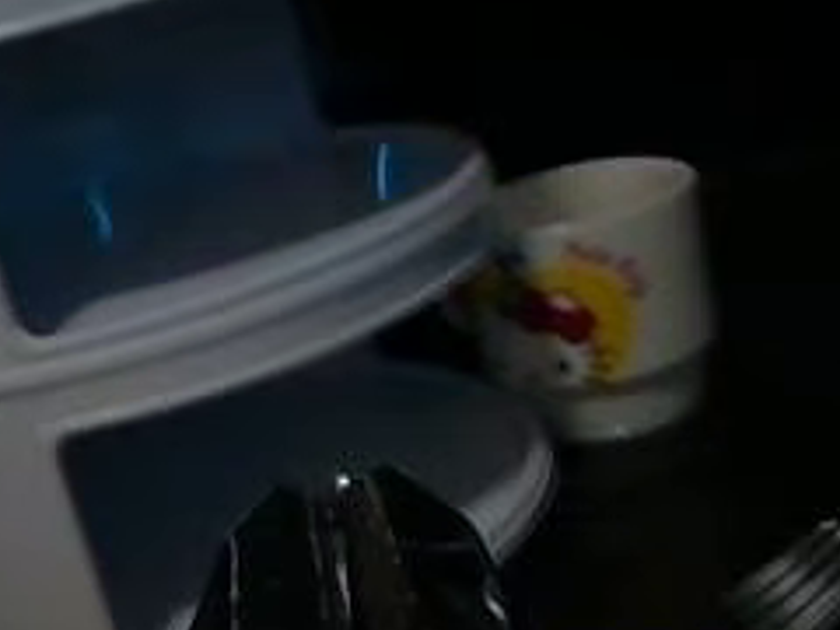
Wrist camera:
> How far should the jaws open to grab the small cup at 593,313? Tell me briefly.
About 3.0 inches, judging by the image.
